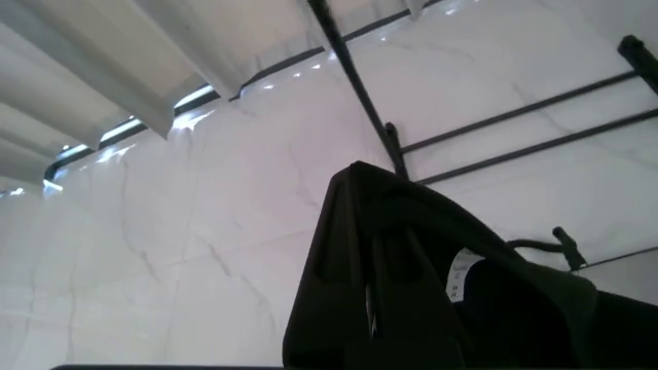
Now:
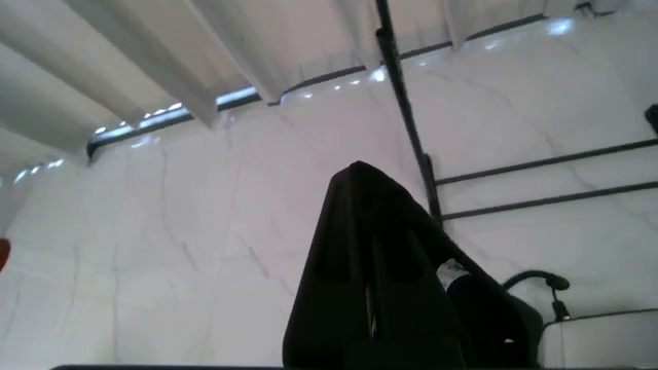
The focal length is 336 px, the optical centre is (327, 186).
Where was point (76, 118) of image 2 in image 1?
[32, 138]
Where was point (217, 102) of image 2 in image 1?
[174, 107]
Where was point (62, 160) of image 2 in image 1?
[22, 189]
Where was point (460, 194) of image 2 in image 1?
[429, 159]
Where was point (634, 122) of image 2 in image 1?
[608, 58]
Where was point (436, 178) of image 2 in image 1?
[402, 146]
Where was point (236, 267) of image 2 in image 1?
[197, 270]
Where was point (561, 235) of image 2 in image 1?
[543, 186]
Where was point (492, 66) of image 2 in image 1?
[453, 27]
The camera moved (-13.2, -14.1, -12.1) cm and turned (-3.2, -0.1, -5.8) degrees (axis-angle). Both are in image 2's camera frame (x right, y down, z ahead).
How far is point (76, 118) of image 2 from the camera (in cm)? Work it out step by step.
In image 1: (32, 138)
Lens distortion: small
Corrected for the turn = (32, 138) rotated by (3.2, 0.1, 5.8) degrees = (37, 89)
Disparity in x = 37 − 76 = -39 px
Pixels from centre = 37 − 327 = -290 px
Depth = (focal length × move right − pixels from centre × move ahead) ÷ disparity = (336 × (-13.2) − (-290) × (-12.1)) ÷ (-39) = (-4435.2 − 3509) ÷ (-39) = -7944.2 ÷ (-39) = 203.7 cm
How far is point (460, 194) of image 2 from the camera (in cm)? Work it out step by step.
In image 1: (429, 159)
Lens distortion: small
Corrected for the turn = (429, 159) rotated by (3.2, 0.1, 5.8) degrees = (433, 151)
Disparity in y = 151 − 194 = -43 px
Pixels from centre = 151 − 186 = -35 px
Depth = (focal length × move down − pixels from centre × move ahead) ÷ disparity = (336 × (-14.1) − (-35) × (-12.1)) ÷ (-43) = (-4737.6 − 423.5) ÷ (-43) = -5161.1 ÷ (-43) = 120.0 cm
